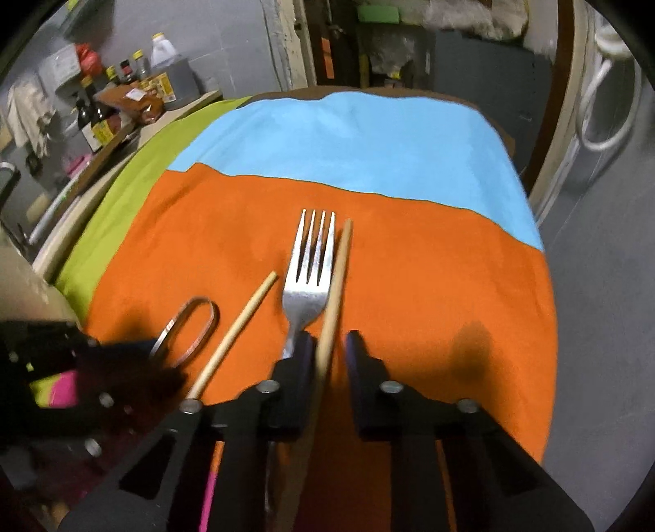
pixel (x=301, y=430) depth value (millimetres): 65
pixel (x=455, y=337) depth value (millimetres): 110
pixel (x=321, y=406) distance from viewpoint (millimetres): 103
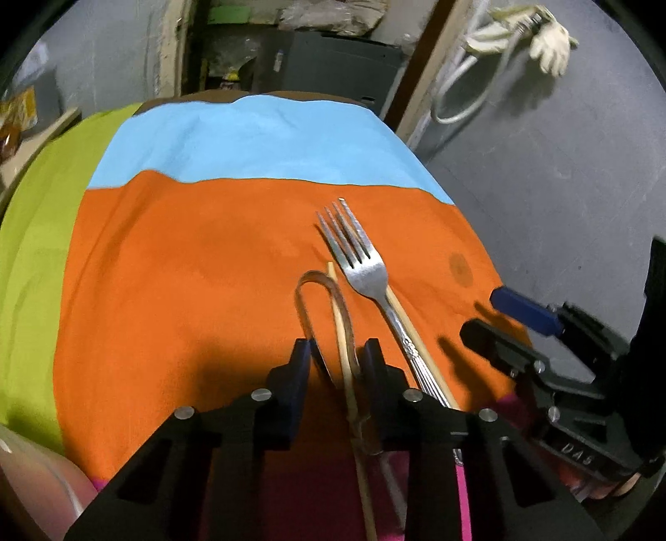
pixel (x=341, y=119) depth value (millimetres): 264
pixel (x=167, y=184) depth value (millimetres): 146
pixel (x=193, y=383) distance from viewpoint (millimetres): 98
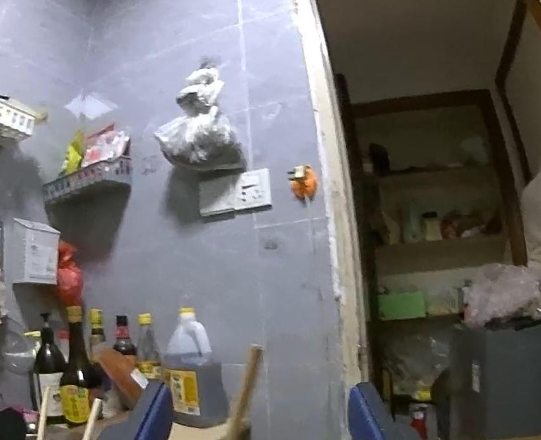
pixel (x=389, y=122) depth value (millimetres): 2163
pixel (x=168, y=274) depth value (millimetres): 905
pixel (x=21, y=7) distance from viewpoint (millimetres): 912
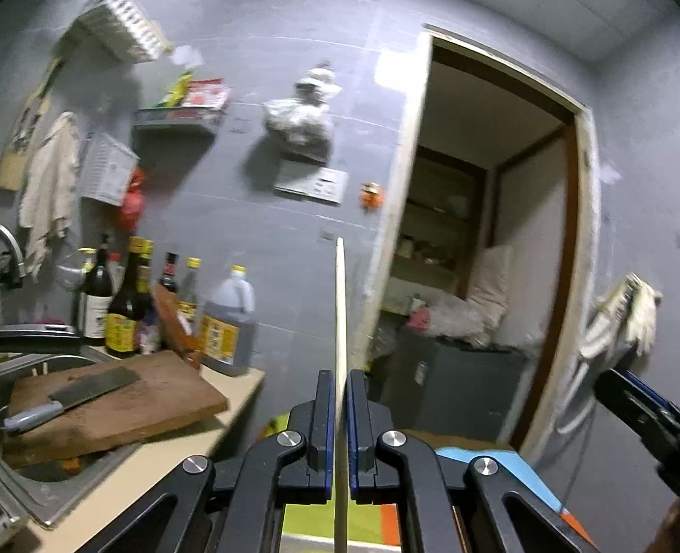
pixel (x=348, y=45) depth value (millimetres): 759
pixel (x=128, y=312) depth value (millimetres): 532
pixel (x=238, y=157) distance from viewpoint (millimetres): 747
